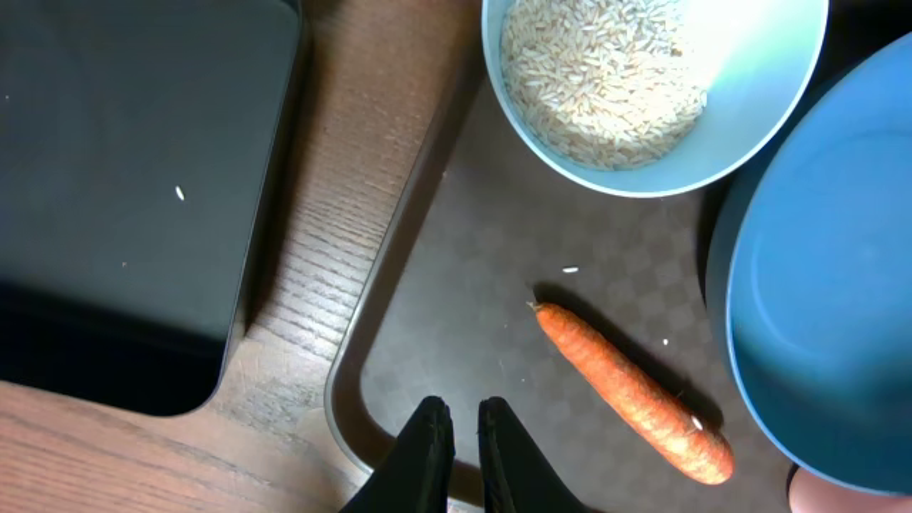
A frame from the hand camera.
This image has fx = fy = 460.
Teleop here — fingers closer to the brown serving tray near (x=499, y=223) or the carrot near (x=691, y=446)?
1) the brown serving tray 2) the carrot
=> 1
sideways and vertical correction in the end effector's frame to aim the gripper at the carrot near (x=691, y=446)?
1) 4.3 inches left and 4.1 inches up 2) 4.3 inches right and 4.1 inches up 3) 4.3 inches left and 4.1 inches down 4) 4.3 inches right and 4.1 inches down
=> 4
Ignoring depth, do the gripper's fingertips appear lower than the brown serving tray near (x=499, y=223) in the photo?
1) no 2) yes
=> 2
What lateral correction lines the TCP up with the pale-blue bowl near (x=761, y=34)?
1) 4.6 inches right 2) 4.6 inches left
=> 1
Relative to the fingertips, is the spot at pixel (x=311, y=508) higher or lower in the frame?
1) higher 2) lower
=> 2
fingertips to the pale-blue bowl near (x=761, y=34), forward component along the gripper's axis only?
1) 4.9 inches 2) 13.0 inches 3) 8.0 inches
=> 1
